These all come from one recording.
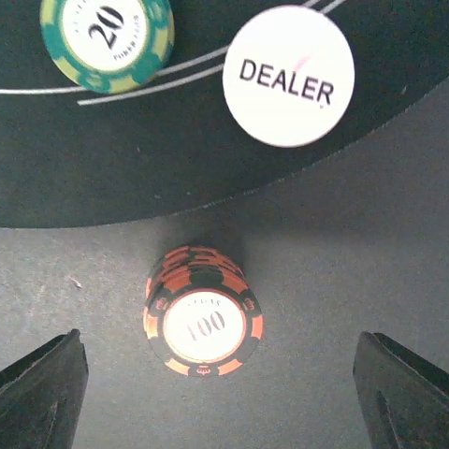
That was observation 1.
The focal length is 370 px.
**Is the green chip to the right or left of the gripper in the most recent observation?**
Left

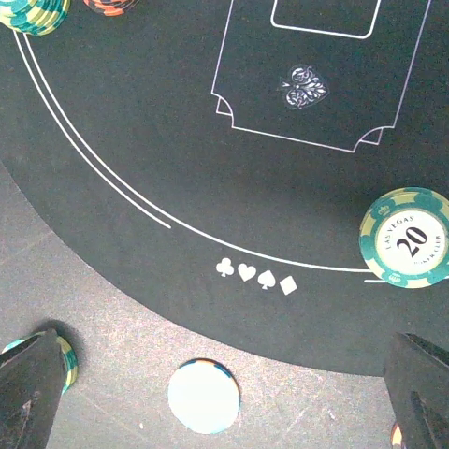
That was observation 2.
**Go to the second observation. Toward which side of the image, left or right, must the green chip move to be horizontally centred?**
Left

